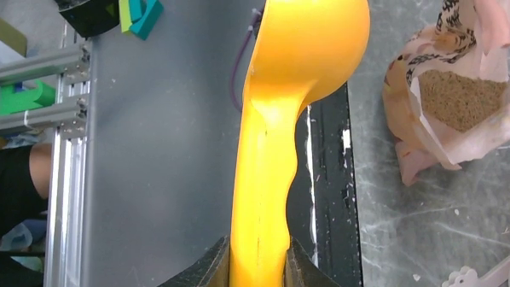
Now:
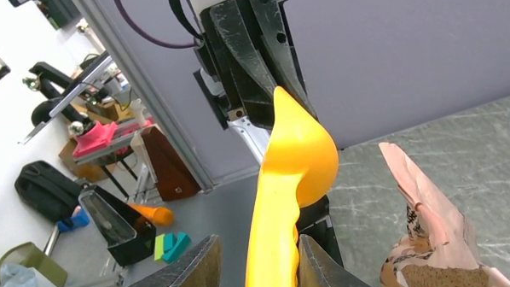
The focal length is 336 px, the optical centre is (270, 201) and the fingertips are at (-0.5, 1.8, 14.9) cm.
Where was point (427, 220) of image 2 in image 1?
[485, 12]
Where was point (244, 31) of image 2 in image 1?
out of view
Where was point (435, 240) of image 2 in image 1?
[490, 41]
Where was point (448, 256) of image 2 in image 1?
[483, 64]
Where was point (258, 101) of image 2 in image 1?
out of view
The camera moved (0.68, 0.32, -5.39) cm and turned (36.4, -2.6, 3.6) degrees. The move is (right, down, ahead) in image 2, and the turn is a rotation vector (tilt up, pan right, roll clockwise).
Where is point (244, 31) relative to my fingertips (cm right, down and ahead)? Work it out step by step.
Match in image 1: out of view, so can't triangulate
Depth by eye ≈ 26.0 cm
Right of the camera ≈ -2.1 cm
Down from the camera ≈ -13.3 cm
Offset = (right, down, depth) − fingertips = (-2.1, -13.3, 26.0) − (-0.5, 1.8, 14.9) = (-1.6, -15.1, 11.1) cm
Is that point where the fingertips would close? no
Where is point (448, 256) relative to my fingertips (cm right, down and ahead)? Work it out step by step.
Match in image 1: (483, 64)
Lens distortion: small
With the camera's turn undone = (483, 64) rotated by (-36.4, 2.6, -3.6) degrees = (490, 272)
Parallax in x = 490 − 448 = 42 px
Pixels from centre = 490 − 270 = 220 px
Depth = (focal length × move right − pixels from centre × move ahead) ÷ parallax = (336 × 0.68 − 220 × (-5.39)) ÷ 42 = (228.48 − (-1185.8)) ÷ 42 = 1414.28 ÷ 42 = 33.7 cm
Right of the camera = (x − centre x) × depth ÷ focal length = (448 − 270) × 33.7 ÷ 336 = 17.9 cm
Down from the camera = (y − centre y) × depth ÷ focal length = (256 − 201) × 33.7 ÷ 336 = 5.5 cm
Offset = (right, down, depth) − fingertips = (17.9, 5.5, 33.7) − (-0.5, 1.8, 14.9) = (18.4, 3.7, 18.8) cm
Is that point where the fingertips would close? no
